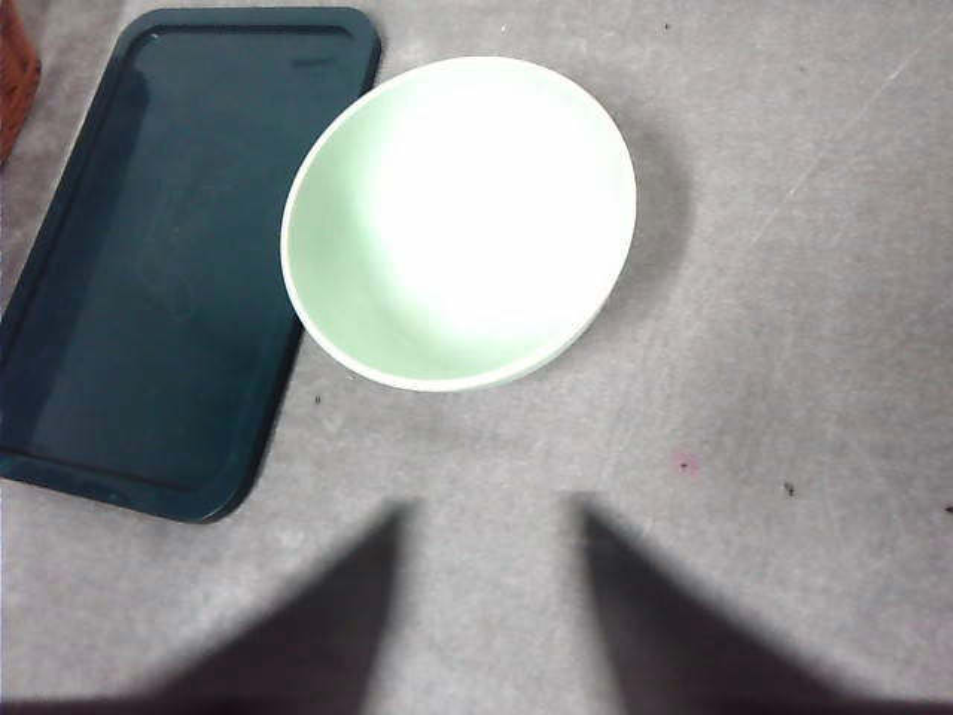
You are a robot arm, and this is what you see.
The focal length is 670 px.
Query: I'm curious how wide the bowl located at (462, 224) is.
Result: 13.6 centimetres.
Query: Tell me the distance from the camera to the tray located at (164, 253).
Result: 33.7 centimetres.
